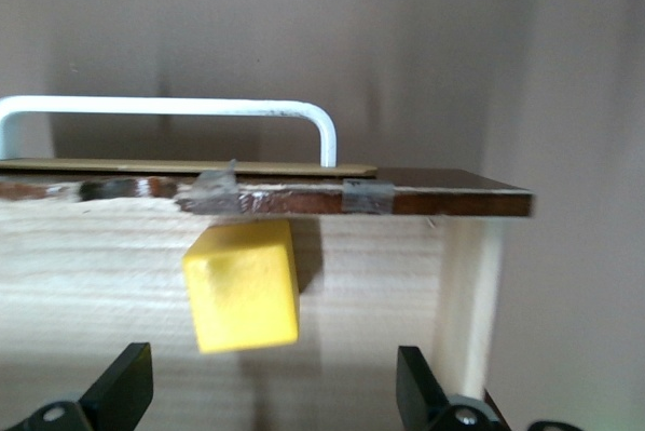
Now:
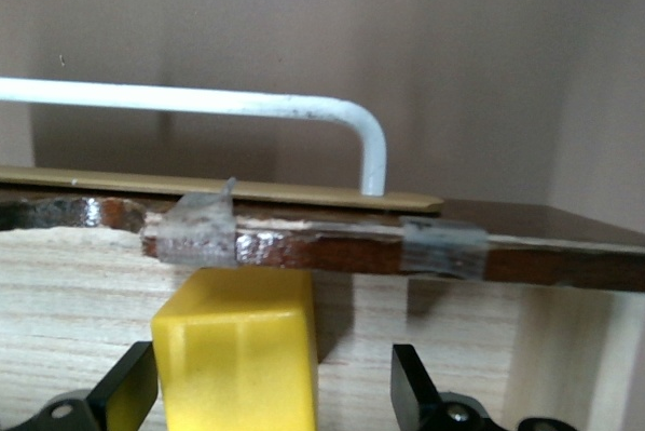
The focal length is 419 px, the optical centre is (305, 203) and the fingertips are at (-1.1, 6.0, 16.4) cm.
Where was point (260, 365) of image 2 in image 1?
[257, 285]
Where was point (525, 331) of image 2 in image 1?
[446, 260]
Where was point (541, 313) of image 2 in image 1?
[454, 245]
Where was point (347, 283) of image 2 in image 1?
[317, 232]
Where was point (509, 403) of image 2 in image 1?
[439, 314]
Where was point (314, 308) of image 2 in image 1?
[293, 249]
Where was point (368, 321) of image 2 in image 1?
[334, 260]
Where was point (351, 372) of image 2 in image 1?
[323, 298]
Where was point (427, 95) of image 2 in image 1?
[379, 87]
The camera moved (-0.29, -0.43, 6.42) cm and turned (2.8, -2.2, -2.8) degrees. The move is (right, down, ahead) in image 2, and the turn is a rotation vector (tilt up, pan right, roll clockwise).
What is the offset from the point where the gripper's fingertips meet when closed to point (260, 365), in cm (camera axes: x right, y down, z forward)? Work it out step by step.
Match in image 1: (257, 285)
Lens distortion: small
With the camera's turn undone = (257, 285) rotated by (-2.8, 2.2, 2.8) degrees = (268, 304)
Parallax in y = 304 - 365 = -61 px
Pixels from centre = 304 - 203 = 101 px
Depth = (focal length * move down - pixels from centre * move ahead) / parallax = (419 * (-0.43) - 101 * 6.42) / (-61) = (-180.17 - 648.42) / (-61) = -828.59 / (-61) = 13.6 cm
Right of the camera = (x - centre x) * depth / focal length = (260 - 305) * 13.6 / 419 = -1.5 cm
Down from the camera = (y - centre y) * depth / focal length = (365 - 203) * 13.6 / 419 = 5.3 cm
From the fingertips = (right, down, depth) - fingertips = (-1.5, 5.3, 13.6) - (-1.1, 6.0, 16.4) = (-0.4, -0.7, -2.8) cm
Between the fingers? maybe
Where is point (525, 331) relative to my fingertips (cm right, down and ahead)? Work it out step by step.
Match in image 1: (446, 260)
Lens distortion: small
With the camera's turn undone = (446, 260) rotated by (-2.8, 2.2, 2.8) degrees = (462, 289)
Parallax in x = 462 - 525 = -63 px
Pixels from centre = 462 - 305 = 157 px
Depth = (focal length * move right - pixels from centre * move ahead) / parallax = (419 * (-0.29) - 157 * 6.42) / (-63) = (-121.51 - 1007.94) / (-63) = -1129.45 / (-63) = 17.9 cm
Right of the camera = (x - centre x) * depth / focal length = (525 - 305) * 17.9 / 419 = 9.4 cm
Down from the camera = (y - centre y) * depth / focal length = (331 - 203) * 17.9 / 419 = 5.5 cm
From the fingertips = (right, down, depth) - fingertips = (9.4, 5.5, 17.9) - (-1.1, 6.0, 16.4) = (10.5, -0.5, 1.5) cm
Between the fingers? no
